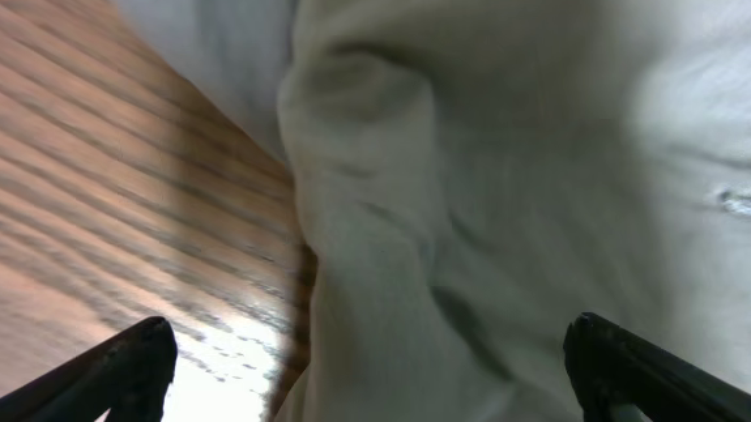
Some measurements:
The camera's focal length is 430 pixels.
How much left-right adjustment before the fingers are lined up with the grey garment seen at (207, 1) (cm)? 5 centimeters left
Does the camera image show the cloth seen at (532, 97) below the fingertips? no
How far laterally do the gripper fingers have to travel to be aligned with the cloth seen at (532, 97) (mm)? 62 millimeters right
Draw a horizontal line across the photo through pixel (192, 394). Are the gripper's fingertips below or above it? above
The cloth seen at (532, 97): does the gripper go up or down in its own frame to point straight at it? up
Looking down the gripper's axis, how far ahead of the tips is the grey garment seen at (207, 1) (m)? 0.08 meters
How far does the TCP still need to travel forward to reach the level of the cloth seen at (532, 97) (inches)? 3 inches
